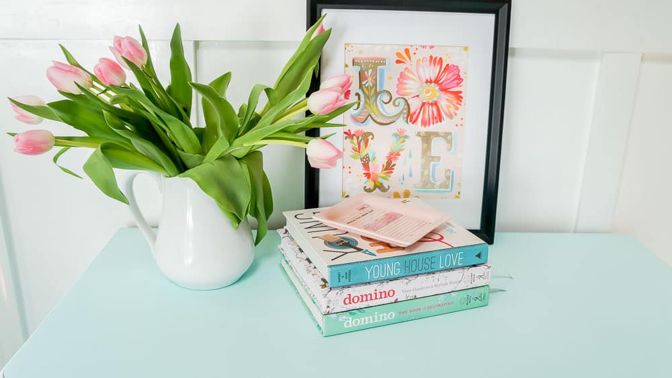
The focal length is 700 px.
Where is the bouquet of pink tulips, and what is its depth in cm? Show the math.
Position in the image: (170, 129)
Opposite edges: (17, 116), (337, 124)
Span in pixels = √((337 - 17)² + (124 - 116)²) = 320 px
True span ≈ 47.7 cm
Distance = focal length · true span / span in pixels = 700 · 47.7 / 320 = 104.3 cm
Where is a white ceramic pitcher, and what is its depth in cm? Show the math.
Position in the image: (194, 237)
Opposite edges: (132, 175), (237, 280)
Span in pixels = √((237 - 132)² + (280 - 175)²) = 148 px
True span ≈ 23.2 cm
Distance = focal length · true span / span in pixels = 700 · 23.2 / 148 = 109.7 cm
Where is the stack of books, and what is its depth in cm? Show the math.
Position in the image: (381, 273)
Opposite edges: (282, 267), (488, 279)
Span in pixels = √((488 - 282)² + (279 - 267)²) = 206 px
True span ≈ 30.9 cm
Distance = focal length · true span / span in pixels = 700 · 30.9 / 206 = 105.0 cm
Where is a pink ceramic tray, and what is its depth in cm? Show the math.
Position in the image: (384, 218)
Opposite edges: (315, 214), (449, 218)
Span in pixels = √((449 - 315)² + (218 - 214)²) = 134 px
True span ≈ 22.4 cm
Distance = focal length · true span / span in pixels = 700 · 22.4 / 134 = 117.0 cm
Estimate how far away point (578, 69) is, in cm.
137.1
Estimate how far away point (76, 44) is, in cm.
125.8
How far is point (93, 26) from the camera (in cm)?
124.0
